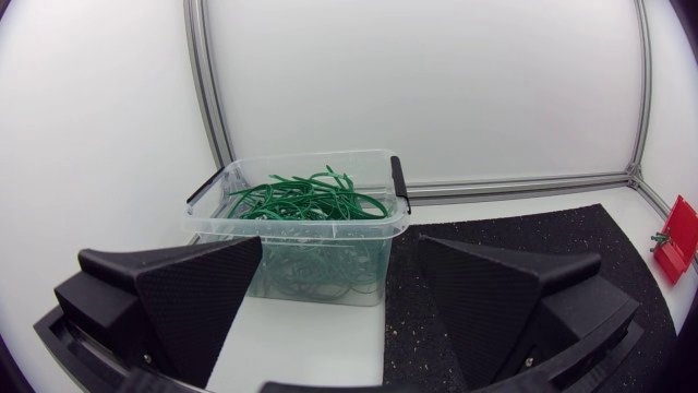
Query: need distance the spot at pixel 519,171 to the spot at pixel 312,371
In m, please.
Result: Approx. 0.617 m
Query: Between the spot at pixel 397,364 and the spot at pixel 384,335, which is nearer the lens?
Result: The spot at pixel 397,364
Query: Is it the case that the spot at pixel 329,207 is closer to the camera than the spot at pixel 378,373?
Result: Nope
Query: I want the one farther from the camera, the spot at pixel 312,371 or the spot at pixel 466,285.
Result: The spot at pixel 312,371
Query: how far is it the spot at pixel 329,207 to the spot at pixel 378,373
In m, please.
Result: Approx. 0.231 m
